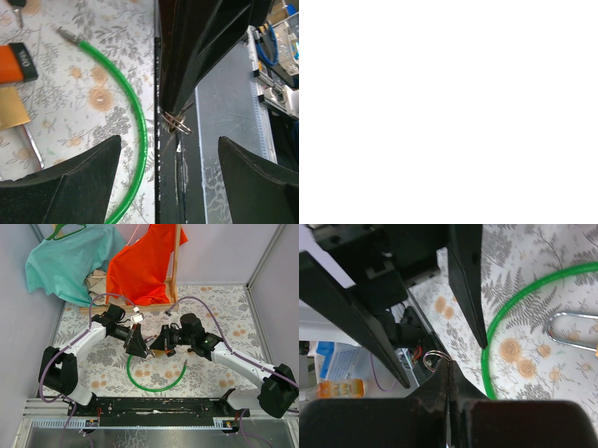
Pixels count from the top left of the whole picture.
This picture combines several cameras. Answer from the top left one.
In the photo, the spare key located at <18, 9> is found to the left of the gripper.
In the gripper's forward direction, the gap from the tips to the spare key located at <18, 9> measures 19.9 cm.
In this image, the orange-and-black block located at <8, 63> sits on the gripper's left.
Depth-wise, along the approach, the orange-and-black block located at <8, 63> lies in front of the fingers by 11.0 cm.
